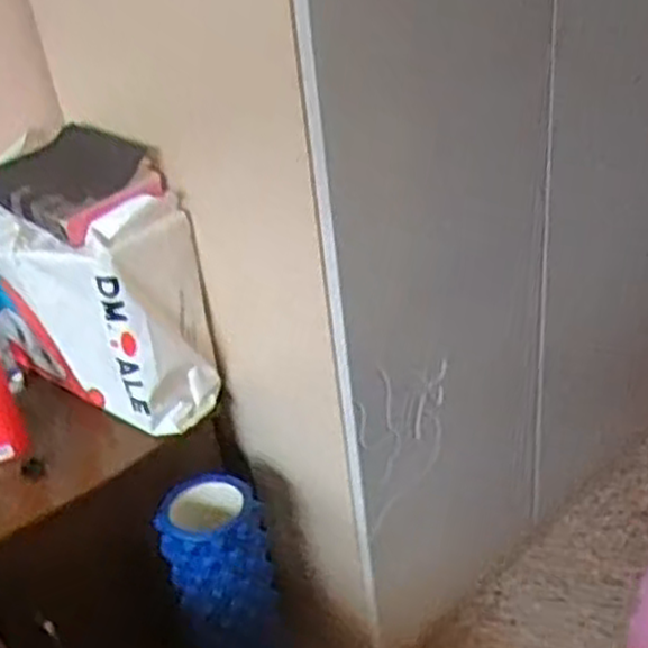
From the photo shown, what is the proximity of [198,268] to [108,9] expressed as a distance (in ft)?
1.025

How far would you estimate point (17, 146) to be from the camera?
3.793ft

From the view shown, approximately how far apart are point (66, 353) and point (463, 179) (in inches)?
22.52

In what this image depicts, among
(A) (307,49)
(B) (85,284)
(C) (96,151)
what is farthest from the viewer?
(C) (96,151)

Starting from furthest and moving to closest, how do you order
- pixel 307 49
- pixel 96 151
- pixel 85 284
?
pixel 96 151, pixel 85 284, pixel 307 49

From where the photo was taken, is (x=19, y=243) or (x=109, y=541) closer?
(x=19, y=243)

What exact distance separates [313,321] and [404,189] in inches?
9.49

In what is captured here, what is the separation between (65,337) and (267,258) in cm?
26.8

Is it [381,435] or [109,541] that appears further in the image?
[109,541]

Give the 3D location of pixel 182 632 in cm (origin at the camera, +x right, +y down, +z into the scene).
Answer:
(-20.6, 45.0, 129.1)

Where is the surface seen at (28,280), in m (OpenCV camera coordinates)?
(-0.352, -0.052, 1.087)

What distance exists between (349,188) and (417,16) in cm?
34.8

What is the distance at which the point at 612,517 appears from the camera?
1.621m

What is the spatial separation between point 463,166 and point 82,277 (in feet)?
1.684

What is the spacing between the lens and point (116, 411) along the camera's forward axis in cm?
118.6

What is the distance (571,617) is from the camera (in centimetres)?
142.9

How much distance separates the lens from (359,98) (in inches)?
42.87

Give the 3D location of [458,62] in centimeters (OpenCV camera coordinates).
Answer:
(15.5, -30.0, 103.8)

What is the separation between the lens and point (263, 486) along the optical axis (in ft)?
4.257

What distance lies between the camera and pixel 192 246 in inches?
44.13

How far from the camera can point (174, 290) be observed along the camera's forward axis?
111.9 cm

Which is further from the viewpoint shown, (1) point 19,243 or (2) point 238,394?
(2) point 238,394

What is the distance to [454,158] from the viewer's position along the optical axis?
119.0cm
